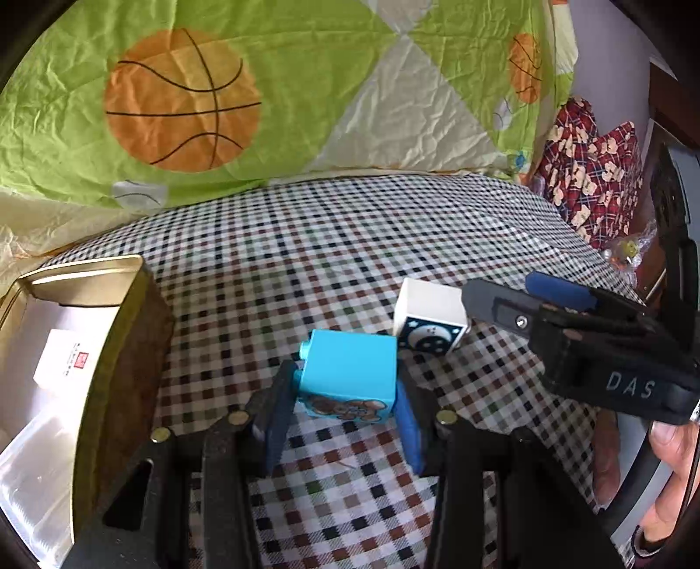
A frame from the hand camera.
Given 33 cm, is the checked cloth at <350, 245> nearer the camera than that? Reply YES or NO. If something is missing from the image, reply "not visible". YES.
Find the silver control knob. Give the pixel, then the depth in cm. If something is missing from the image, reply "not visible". not visible
